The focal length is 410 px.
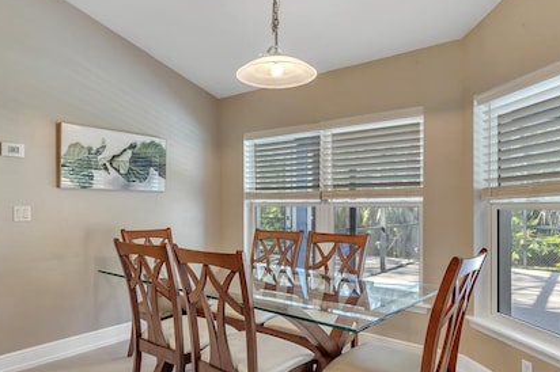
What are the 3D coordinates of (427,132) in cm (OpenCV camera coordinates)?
(111, -40, 325)

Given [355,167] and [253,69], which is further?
[355,167]

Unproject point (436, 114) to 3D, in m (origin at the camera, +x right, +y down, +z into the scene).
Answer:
(1.16, -0.53, 3.21)

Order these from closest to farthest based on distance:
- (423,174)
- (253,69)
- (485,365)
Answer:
(253,69) < (485,365) < (423,174)

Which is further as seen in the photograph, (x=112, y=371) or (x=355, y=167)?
(x=355, y=167)

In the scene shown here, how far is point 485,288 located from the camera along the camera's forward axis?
288cm

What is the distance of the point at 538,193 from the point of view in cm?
248

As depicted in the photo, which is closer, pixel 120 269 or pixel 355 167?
pixel 120 269

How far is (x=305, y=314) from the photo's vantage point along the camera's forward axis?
1.90 meters

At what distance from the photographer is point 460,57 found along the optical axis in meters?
3.14

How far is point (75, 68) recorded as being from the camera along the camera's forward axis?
10.5 ft

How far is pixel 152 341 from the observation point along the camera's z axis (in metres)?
2.26

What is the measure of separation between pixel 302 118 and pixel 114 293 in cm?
237

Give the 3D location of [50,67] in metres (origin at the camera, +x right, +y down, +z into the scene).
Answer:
(-1.80, -0.93, 3.05)

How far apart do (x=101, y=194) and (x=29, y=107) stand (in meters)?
0.87

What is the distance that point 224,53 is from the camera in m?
3.62

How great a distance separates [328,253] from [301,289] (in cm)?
79

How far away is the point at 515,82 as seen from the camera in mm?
2616

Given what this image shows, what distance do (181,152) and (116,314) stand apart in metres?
1.69

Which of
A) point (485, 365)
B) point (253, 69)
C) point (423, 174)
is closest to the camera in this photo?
point (253, 69)

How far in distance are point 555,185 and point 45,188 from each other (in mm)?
3371

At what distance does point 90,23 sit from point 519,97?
3220 mm

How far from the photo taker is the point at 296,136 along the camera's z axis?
13.2 ft
